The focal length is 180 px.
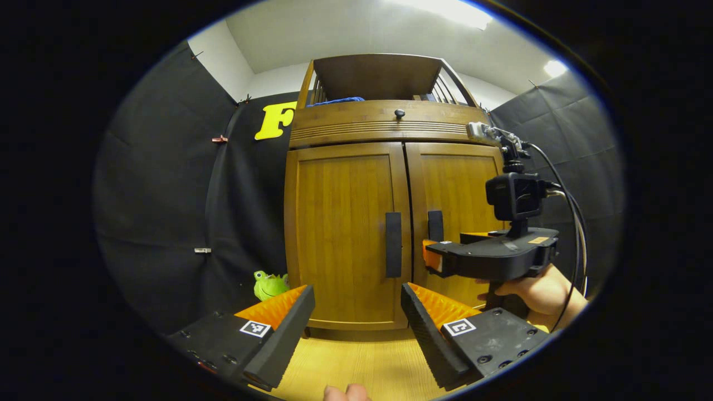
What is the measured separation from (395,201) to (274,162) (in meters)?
0.793

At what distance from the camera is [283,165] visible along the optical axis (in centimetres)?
90.2

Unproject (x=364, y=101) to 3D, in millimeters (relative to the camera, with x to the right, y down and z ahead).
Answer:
(24, -317, 420)

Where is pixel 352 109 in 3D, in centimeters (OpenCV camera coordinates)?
(-0.9, -27.7, 41.5)

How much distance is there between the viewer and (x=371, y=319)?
0.345m

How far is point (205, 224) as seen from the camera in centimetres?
73.0

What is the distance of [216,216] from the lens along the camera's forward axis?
777 millimetres

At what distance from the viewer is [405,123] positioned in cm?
39.0

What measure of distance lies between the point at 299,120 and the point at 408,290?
0.493 metres

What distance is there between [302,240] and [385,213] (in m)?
0.190

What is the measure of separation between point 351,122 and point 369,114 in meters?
0.053

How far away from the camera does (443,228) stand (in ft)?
1.106

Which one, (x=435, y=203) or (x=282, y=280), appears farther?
(x=282, y=280)

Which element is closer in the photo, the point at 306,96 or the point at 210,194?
the point at 306,96

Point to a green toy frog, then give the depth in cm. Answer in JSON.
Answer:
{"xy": [269, 284], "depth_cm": 46.5}

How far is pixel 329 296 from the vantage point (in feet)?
1.160

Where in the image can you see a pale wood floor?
(367, 367)

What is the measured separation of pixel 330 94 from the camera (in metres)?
0.776

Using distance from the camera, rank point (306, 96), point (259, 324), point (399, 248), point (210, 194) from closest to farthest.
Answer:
point (259, 324), point (399, 248), point (306, 96), point (210, 194)
